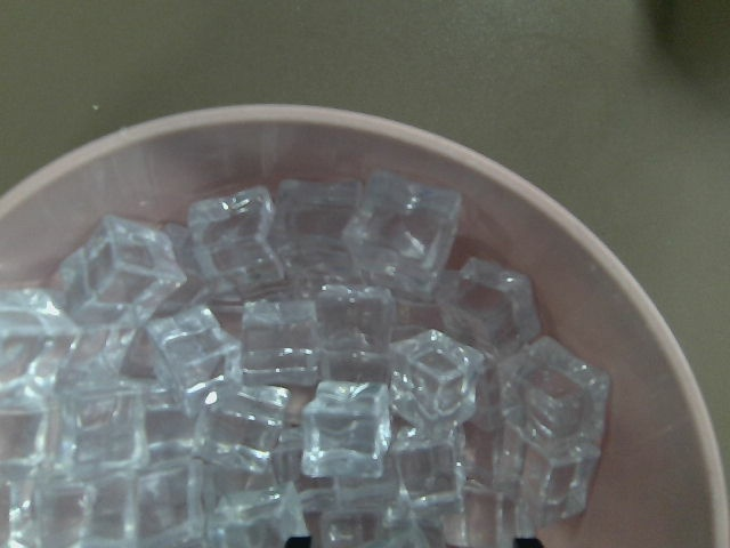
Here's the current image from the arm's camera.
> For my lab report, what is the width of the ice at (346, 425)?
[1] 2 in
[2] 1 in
[2]
